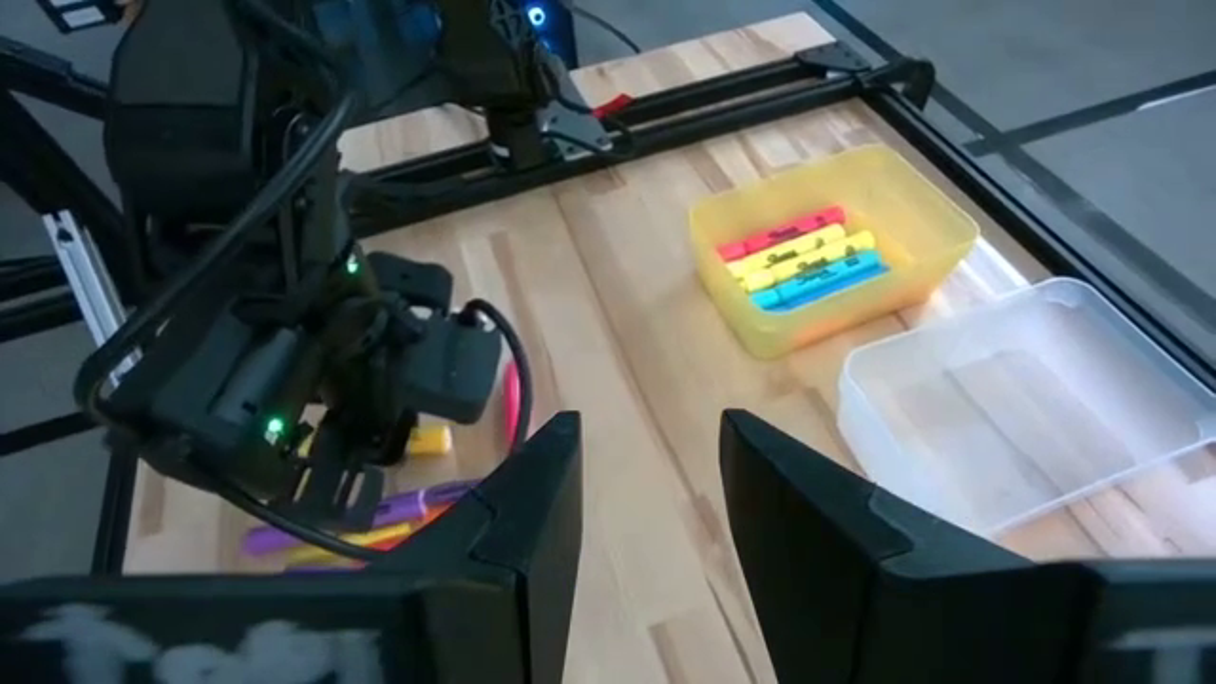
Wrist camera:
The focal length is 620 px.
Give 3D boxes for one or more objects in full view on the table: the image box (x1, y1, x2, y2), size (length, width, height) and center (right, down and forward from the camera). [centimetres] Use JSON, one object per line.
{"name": "yellow plastic container", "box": [690, 144, 978, 359], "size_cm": [19.5, 14.3, 5.9], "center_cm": [16.5, -7.3, 49.5]}

